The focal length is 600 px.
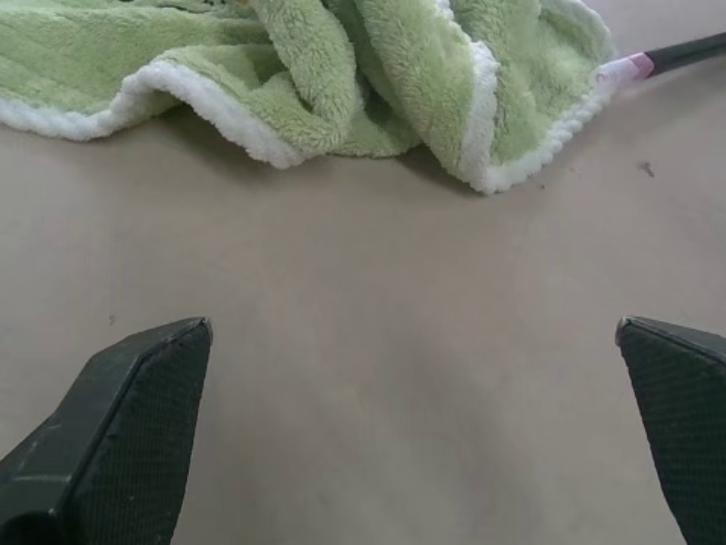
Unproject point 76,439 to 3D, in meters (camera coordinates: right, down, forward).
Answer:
(-0.030, 0.018, 0.062)

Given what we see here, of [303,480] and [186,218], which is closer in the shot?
[303,480]

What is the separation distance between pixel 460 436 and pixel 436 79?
4.10 inches

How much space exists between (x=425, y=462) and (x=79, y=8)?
0.19 meters

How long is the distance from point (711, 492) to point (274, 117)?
0.14m

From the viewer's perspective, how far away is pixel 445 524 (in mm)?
127

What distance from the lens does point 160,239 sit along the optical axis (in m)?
0.16

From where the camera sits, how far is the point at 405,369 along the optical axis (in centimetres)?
14.9

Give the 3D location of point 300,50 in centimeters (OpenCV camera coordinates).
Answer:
(-1.8, -6.3, 17.2)

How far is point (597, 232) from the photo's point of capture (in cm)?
19.5

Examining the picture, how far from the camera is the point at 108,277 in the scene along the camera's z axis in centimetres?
15.1

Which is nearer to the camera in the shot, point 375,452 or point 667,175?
point 375,452

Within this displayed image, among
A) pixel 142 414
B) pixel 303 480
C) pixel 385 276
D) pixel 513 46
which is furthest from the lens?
pixel 513 46

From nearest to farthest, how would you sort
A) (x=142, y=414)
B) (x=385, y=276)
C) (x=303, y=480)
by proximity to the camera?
1. (x=142, y=414)
2. (x=303, y=480)
3. (x=385, y=276)

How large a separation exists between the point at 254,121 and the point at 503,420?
10.2 cm

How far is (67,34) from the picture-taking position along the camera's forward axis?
0.20 metres

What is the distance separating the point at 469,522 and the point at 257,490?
1.82 inches

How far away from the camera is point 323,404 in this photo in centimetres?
14.0

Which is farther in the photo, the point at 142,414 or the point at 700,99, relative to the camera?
the point at 700,99

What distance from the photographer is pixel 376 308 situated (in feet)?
0.52

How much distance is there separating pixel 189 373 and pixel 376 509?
5.9 centimetres

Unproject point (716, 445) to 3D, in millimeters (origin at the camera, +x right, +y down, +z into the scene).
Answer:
(44, 22, 75)

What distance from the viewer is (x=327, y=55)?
17.3 cm
